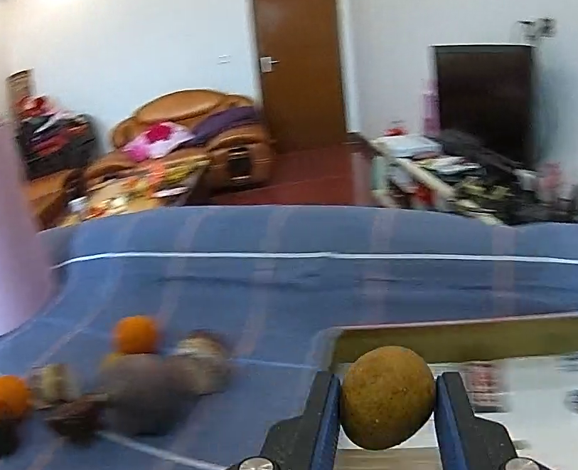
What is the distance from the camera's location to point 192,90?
4099 mm

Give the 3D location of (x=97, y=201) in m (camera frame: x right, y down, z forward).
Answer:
(-1.000, -0.186, 2.103)

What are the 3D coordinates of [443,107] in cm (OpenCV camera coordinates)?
(71.1, -62.0, 192.4)

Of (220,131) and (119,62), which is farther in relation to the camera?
(119,62)

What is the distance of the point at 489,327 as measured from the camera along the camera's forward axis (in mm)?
221

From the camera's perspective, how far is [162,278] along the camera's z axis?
15.26 inches

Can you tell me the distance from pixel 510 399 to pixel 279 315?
0.572ft

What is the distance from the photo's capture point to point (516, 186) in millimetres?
1332

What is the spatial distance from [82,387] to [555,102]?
5.233ft

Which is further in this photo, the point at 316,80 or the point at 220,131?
the point at 316,80

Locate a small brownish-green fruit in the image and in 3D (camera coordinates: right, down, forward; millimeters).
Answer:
(387, 406), at (24, 43, 102)

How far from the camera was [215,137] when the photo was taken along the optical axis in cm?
348.3

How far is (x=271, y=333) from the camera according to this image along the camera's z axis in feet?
1.03

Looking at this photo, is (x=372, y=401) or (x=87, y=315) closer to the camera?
(x=372, y=401)

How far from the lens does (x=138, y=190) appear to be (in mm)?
2042

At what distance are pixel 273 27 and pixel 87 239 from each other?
13.413ft

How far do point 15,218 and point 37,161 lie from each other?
3.81m

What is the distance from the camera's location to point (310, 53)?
4.13 meters
